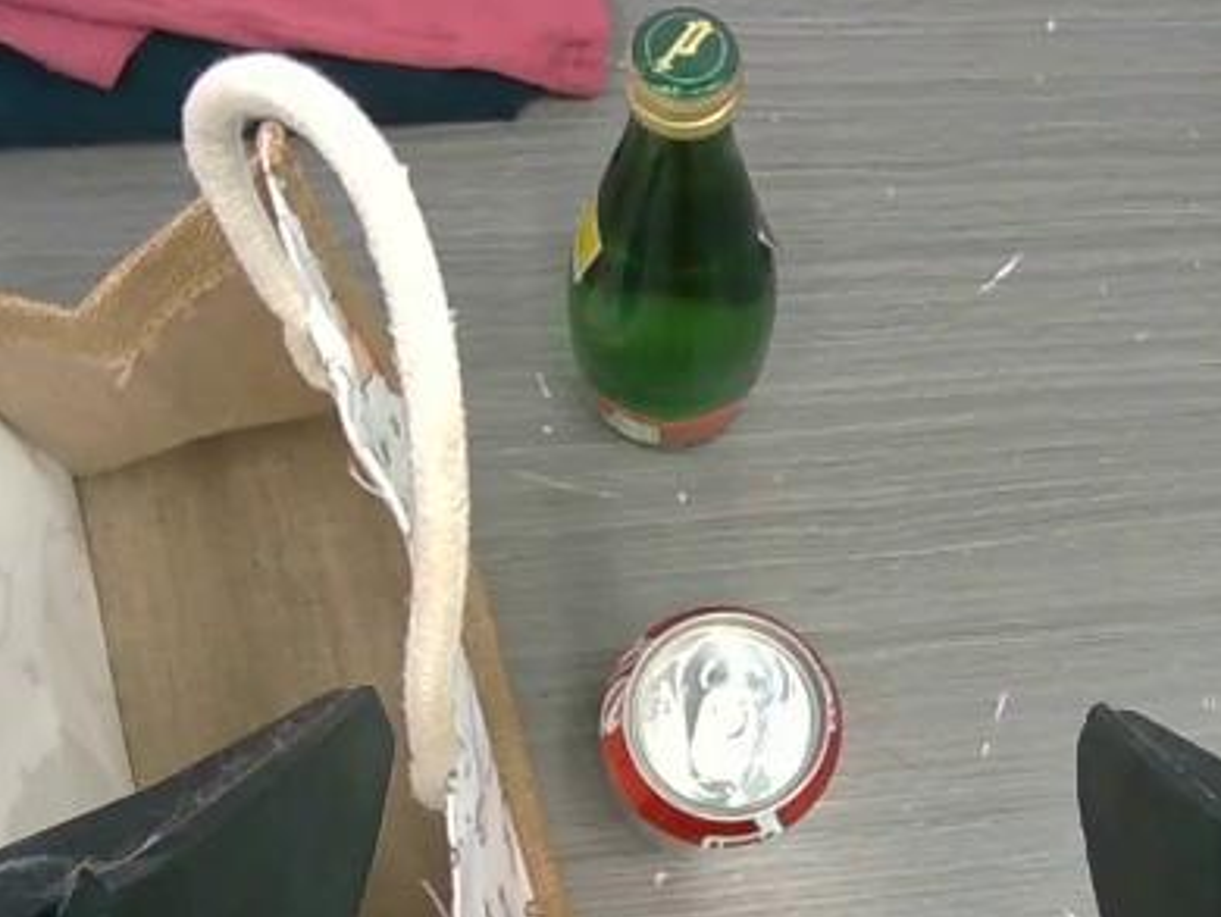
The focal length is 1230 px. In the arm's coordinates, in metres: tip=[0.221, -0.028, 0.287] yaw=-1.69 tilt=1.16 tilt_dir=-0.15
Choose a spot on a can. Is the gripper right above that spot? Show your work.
Can: pixel (724, 727)
Spot straight below the gripper: (685, 829)
Offset right in the picture ≈ 0.009 m
Offset up in the picture ≈ 0.025 m
Picture right, in the arm's axes = (cos(yaw), sin(yaw)) = (cos(-1.69), sin(-1.69)) = (-0.119, -0.993)
Picture up, in the arm's axes = (-sin(yaw), cos(yaw)) = (0.993, -0.119)
Move = offset right × picture right + offset up × picture up = 0.009 × (-0.119, -0.993) + 0.025 × (0.993, -0.119) = (0.024, -0.012) m
Target = tip + move = (0.221, -0.028) + (0.024, -0.012) = (0.245, -0.040) m
Length of the move = √(0.024² + (-0.012)²) = 0.027 m
Lined up (within 0.02 m)? 0.027 ≥ 0.02, so no
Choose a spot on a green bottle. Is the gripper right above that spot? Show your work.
Green bottle: pixel (674, 251)
Spot straight below the gripper: (685, 829)
Offset right in the picture ≈ -0.007 m
Offset up in the picture ≈ 0.153 m
Picture right, in the arm's axes = (cos(yaw), sin(yaw)) = (cos(-1.69), sin(-1.69)) = (-0.119, -0.993)
Picture up, in the arm's axes = (-sin(yaw), cos(yaw)) = (0.993, -0.119)
Move = offset right × picture right + offset up × picture up = -0.007 × (-0.119, -0.993) + 0.153 × (0.993, -0.119) = (0.153, -0.011) m
Target = tip + move = (0.221, -0.028) + (0.153, -0.011) = (0.374, -0.039) m
Length of the move = √(0.153² + (-0.011)²) = 0.153 m
Lined up (within 0.02 m)? 0.153 ≥ 0.02, so no
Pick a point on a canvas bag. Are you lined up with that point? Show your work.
Canvas bag: pixel (104, 527)
Spot straight below the gripper: (685, 829)
Offset right in the picture ≈ -0.202 m
Offset up in the picture ≈ 0.109 m
Picture right, in the arm's axes = (cos(yaw), sin(yaw)) = (cos(-1.69), sin(-1.69)) = (-0.119, -0.993)
Picture up, in the arm's axes = (-sin(yaw), cos(yaw)) = (0.993, -0.119)
Move = offset right × picture right + offset up × picture up = -0.202 × (-0.119, -0.993) + 0.109 × (0.993, -0.119) = (0.132, 0.188) m
Target = tip + move = (0.221, -0.028) + (0.132, 0.188) = (0.353, 0.160) m
Length of the move = √(0.132² + 0.188²) = 0.230 m
Lined up (within 0.02 m)? 0.230 ≥ 0.02, so no
